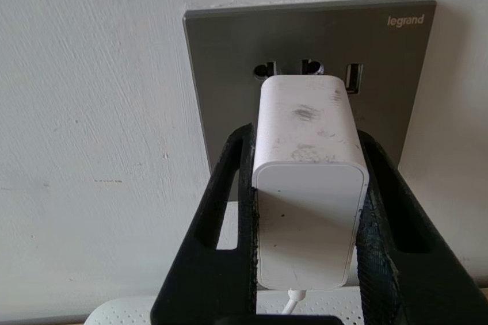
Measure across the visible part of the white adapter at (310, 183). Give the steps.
Real size ≈ 3.0 cm
Opposite edges: (251, 183), (368, 183)
Apparent size = 368 − 251 = 117 px
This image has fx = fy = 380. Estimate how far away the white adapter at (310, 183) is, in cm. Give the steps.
Depth = focal length × real size / apparent size = 380 × 3.0 / 117 = 9.7 cm
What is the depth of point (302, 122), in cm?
10.5
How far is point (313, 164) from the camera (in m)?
0.093
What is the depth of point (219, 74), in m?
0.135
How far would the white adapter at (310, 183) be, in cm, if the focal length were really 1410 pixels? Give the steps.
Depth = focal length × real size / apparent size = 1410 × 3.0 / 117 = 36.2 cm
